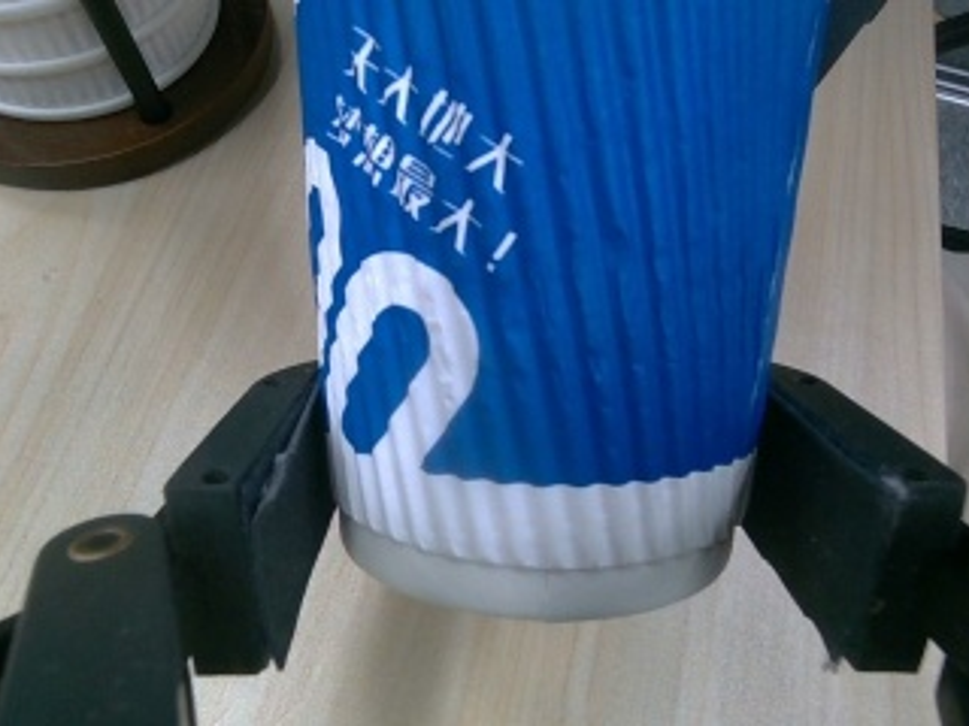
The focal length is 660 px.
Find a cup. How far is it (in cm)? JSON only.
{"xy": [555, 143], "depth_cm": 5.3}
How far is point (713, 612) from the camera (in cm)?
14.6
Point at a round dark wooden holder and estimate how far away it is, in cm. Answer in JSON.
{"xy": [98, 152], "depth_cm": 16.4}
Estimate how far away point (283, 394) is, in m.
0.082
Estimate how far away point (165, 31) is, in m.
0.161
